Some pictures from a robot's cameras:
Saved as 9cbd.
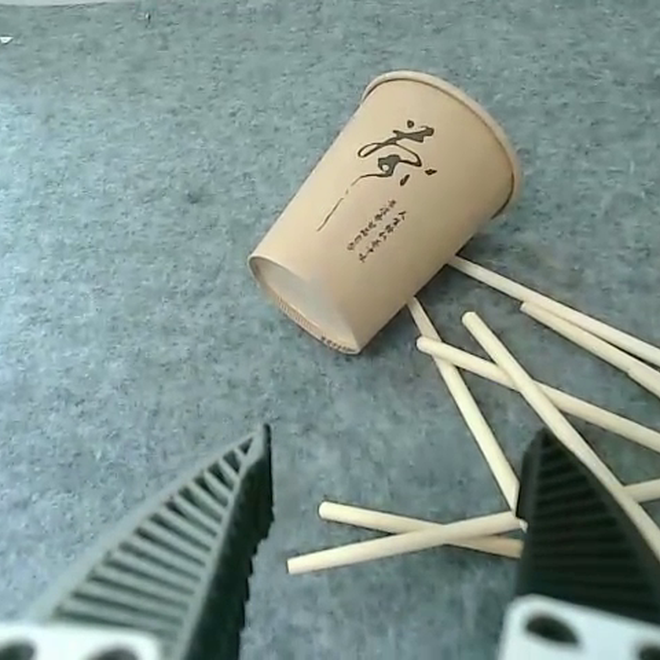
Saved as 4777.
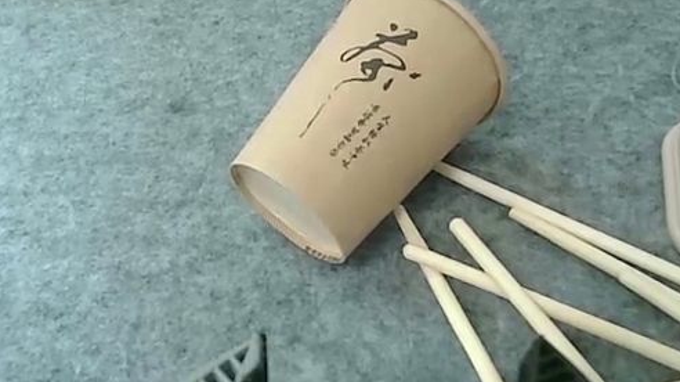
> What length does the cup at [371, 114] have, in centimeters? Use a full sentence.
Tip to tip, the cup at [371, 114] measures about 9.6 centimeters.
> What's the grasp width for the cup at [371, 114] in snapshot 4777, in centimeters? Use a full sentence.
The width of the cup at [371, 114] in snapshot 4777 is 5.4 centimeters.
